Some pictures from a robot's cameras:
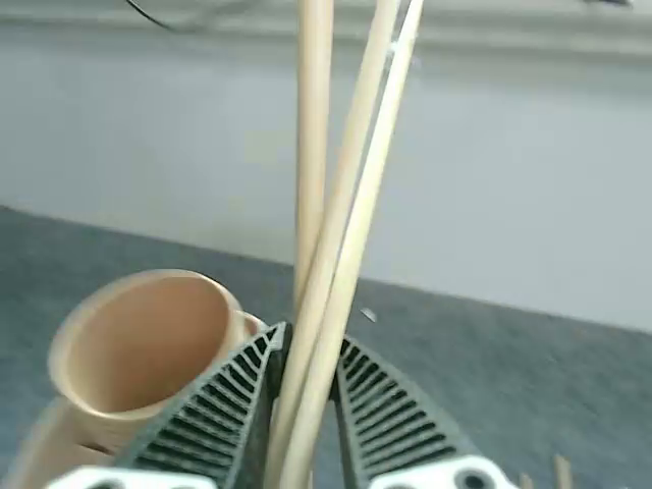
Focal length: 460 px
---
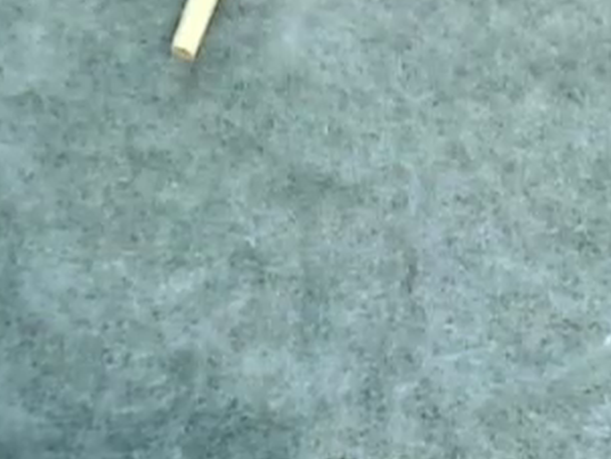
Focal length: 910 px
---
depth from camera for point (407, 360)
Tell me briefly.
The camera is separated from point (407, 360) by 18.1 cm.
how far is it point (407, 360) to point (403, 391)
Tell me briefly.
The Euclidean distance from point (407, 360) to point (403, 391) measures 0.6 cm.
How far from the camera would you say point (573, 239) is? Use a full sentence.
Seen from the camera, point (573, 239) lies at a depth of 19.6 cm.
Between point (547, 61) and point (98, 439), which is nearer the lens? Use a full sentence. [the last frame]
In the depth comparison of point (98, 439) and point (547, 61), the closer one is point (98, 439).
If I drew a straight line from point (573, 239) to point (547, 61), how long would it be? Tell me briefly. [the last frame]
As the crow flies, point (573, 239) to point (547, 61) is 4.8 cm.
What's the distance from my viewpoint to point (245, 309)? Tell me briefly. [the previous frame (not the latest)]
The camera depth at point (245, 309) is 47.8 cm.
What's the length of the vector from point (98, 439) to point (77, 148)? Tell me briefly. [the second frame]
distance from point (98, 439) to point (77, 148) is roughly 6.3 cm
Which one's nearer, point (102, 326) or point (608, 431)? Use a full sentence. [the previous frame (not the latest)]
In the comparison between point (102, 326) and point (608, 431), the closer to the camera is point (102, 326).
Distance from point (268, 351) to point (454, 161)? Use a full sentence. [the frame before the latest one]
A straight line from point (454, 161) to point (268, 351) would be 32.9 cm long.
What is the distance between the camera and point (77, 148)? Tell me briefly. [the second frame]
The camera sees point (77, 148) at a depth of 20.2 cm.
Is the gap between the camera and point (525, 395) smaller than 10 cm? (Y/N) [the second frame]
N
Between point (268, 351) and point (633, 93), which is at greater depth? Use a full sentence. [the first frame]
Looking at point (268, 351) and point (633, 93), the one further back is point (633, 93).
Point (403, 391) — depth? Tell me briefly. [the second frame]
Point (403, 391) has a depth from the camera of 17.8 cm.
